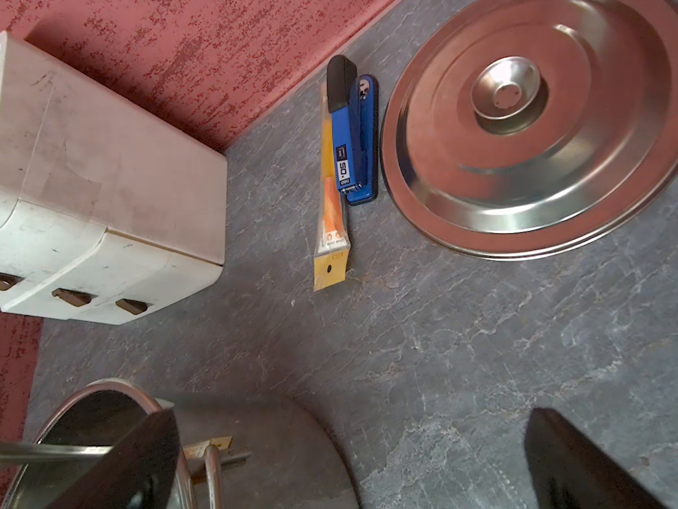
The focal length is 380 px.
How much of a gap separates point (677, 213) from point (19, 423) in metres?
1.047

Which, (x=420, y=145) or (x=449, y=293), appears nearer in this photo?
(x=449, y=293)

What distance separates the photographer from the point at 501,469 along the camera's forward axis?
0.913 ft

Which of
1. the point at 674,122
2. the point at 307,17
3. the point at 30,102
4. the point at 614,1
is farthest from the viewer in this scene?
the point at 307,17

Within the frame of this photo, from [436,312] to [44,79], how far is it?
0.449 meters

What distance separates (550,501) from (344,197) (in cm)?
34.3

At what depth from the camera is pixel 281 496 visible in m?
0.278

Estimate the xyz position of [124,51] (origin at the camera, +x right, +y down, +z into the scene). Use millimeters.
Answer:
(-271, -240, 464)

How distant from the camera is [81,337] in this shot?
0.705 metres

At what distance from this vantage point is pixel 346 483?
0.337 m

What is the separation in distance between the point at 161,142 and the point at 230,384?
0.968 feet

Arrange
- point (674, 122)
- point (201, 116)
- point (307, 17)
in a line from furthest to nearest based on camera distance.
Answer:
point (201, 116) → point (307, 17) → point (674, 122)

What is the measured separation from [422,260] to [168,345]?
384 millimetres

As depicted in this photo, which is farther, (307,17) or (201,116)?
(201,116)

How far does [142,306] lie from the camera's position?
0.545 m

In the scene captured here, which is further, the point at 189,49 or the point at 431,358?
the point at 189,49

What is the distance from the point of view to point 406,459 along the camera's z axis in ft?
1.046

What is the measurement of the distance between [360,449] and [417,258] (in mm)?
163

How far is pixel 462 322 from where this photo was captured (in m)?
0.317

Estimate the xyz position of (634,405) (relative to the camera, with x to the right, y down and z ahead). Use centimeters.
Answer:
(18.5, 8.7, 24.3)

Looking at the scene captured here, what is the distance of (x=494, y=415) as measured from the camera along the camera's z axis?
288 millimetres

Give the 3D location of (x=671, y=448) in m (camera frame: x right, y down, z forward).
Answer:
(0.195, 0.105, 0.229)

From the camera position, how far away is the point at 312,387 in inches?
15.26
